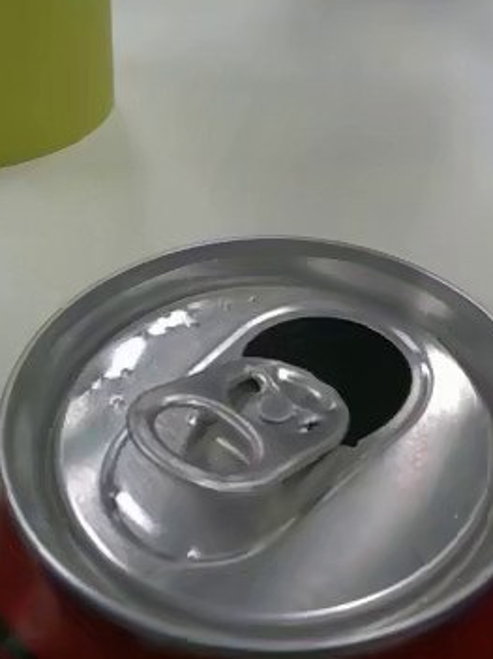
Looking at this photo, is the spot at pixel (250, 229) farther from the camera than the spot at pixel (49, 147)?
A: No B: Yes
A

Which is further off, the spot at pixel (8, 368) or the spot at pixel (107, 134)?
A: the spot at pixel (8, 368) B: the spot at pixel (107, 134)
B

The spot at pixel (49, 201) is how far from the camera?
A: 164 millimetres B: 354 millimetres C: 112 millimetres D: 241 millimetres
B

